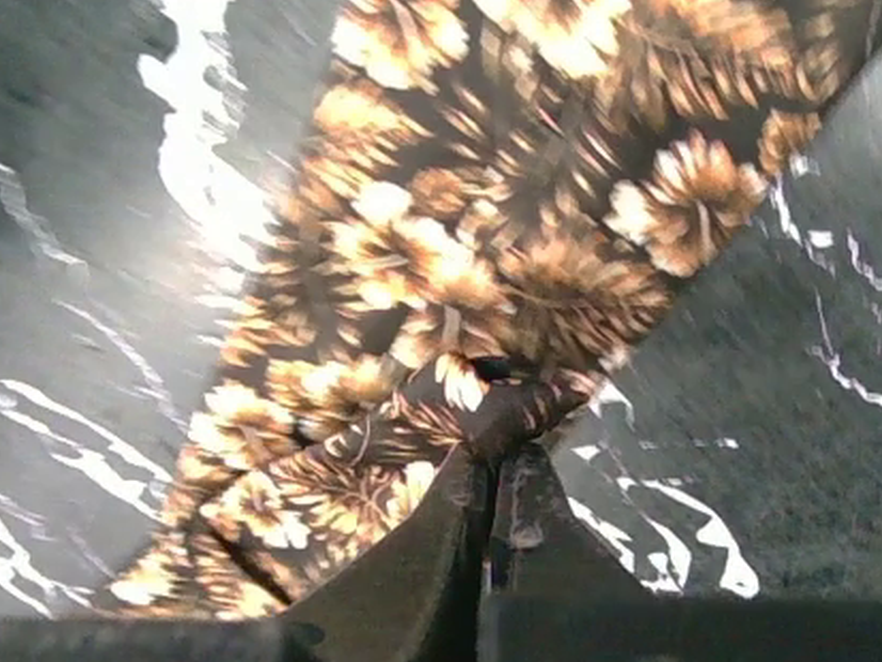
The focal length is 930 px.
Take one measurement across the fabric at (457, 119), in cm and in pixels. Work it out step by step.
Physical size ≈ 7.5 cm
Edges: (338, 22), (674, 296)
Apparent size = √((674 - 338)² + (296 - 22)²) = 434 px
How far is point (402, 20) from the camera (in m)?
0.154
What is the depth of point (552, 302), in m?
0.173
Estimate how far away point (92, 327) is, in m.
0.207
